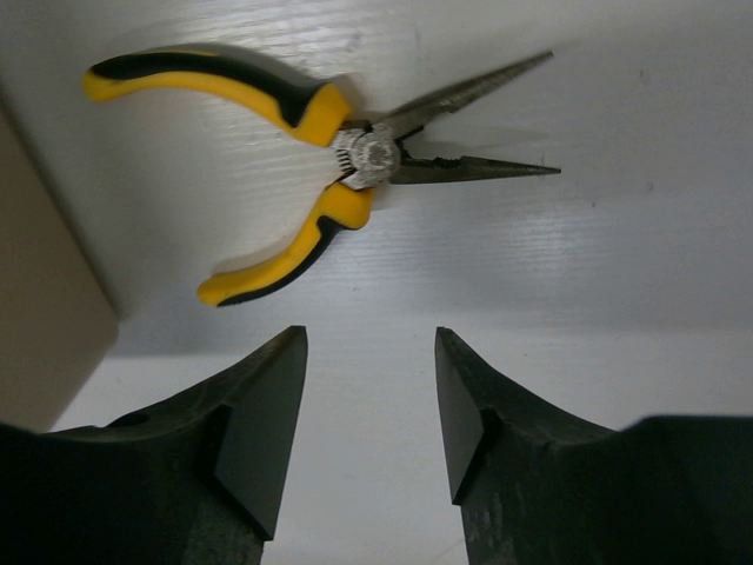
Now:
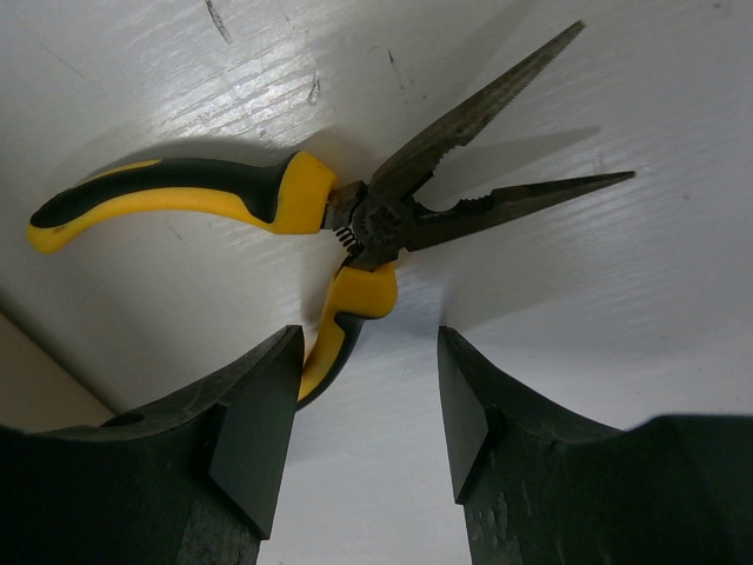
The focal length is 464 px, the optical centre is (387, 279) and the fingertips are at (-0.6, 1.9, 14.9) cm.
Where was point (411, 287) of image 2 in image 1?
[383, 213]
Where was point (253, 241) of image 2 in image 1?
[265, 146]
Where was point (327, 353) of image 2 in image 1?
[301, 249]
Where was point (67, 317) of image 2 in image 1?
[80, 165]
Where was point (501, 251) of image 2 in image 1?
[455, 208]
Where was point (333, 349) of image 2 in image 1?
[307, 246]
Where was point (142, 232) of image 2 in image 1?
[178, 111]
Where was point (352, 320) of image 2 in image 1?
[331, 226]
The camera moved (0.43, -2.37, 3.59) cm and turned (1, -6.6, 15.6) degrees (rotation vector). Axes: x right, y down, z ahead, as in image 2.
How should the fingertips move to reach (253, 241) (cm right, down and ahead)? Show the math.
In image 1: (265, 146)
Lens distortion: small
Without the rotation = (265, 146) rotated by (-1, 6.6, -15.6) degrees = (292, 187)
Parallax in y = 187 − 241 = -54 px
Pixels from centre = 187 − 279 = -92 px
Depth = (focal length × move down − pixels from centre × move ahead) / parallax = (464 × (-2.37) − (-92) × 3.59) / (-54) = (-1099.68 − (-330.28)) / (-54) = -769.4 / (-54) = 14.2 cm
Right of the camera = (x − centre x) × depth / focal length = (253 − 387) × 14.2 / 464 = -4.1 cm
Down from the camera = (y − centre y) × depth / focal length = (241 − 279) × 14.2 / 464 = -1.2 cm
From the fingertips = (right, down, depth) − fingertips = (-4.1, -1.2, 14.2) − (-0.6, 1.9, 14.9) = (-3.5, -3.1, -0.7) cm
Between the fingers? no
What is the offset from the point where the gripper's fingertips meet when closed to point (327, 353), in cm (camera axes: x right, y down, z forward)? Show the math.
In image 1: (301, 249)
Lens distortion: small
Without the rotation = (301, 249) rotated by (-1, 6.6, -15.6) degrees = (351, 274)
Parallax in y = 274 − 353 = -79 px
Pixels from centre = 274 − 279 = -5 px
Depth = (focal length × move down − pixels from centre × move ahead) / parallax = (464 × (-2.37) − (-5) × 3.59) / (-79) = (-1099.68 − (-17.95)) / (-79) = -1081.73 / (-79) = 13.7 cm
Right of the camera = (x − centre x) × depth / focal length = (327 − 387) × 13.7 / 464 = -1.8 cm
Down from the camera = (y − centre y) × depth / focal length = (353 − 279) × 13.7 / 464 = 2.2 cm
From the fingertips = (right, down, depth) − fingertips = (-1.8, 2.2, 13.7) − (-0.6, 1.9, 14.9) = (-1.2, 0.3, -1.2) cm
Between the fingers? yes
